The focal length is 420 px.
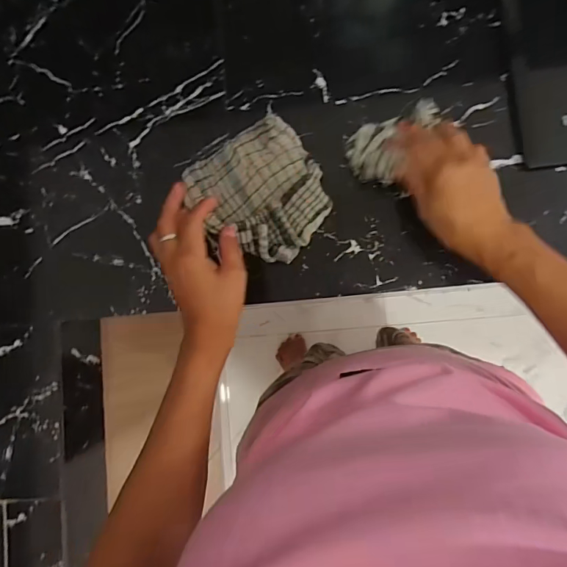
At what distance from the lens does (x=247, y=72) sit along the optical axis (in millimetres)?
483

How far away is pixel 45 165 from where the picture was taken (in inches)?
19.81

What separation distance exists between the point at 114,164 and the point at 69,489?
0.385 metres

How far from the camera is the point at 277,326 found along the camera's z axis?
1.253 meters

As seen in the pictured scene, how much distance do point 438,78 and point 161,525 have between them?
50.4 cm

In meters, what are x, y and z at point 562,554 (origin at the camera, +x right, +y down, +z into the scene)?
(0.102, 0.099, 0.152)

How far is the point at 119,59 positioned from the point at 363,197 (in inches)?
13.46

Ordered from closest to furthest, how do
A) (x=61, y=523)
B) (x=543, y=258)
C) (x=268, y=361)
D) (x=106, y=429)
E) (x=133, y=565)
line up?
(x=133, y=565), (x=543, y=258), (x=61, y=523), (x=106, y=429), (x=268, y=361)

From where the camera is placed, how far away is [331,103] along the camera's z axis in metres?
0.469

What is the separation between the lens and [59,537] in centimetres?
46.9

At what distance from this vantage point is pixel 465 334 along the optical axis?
1.205 metres

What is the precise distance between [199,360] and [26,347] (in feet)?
0.874

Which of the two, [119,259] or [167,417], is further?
[119,259]

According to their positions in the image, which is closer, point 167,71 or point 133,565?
point 133,565

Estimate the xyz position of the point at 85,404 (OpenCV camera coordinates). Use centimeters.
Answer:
(-25.4, 15.5, 53.3)

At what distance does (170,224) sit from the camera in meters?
0.394

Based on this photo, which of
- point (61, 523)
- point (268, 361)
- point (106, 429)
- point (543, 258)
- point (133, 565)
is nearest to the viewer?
point (133, 565)

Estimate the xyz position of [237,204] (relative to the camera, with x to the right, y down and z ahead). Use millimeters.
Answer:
(-51, -88, 466)

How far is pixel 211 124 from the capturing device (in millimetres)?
486

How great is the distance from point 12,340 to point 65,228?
0.146 m

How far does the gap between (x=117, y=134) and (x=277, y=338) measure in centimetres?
85.1

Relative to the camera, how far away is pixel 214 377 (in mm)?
373
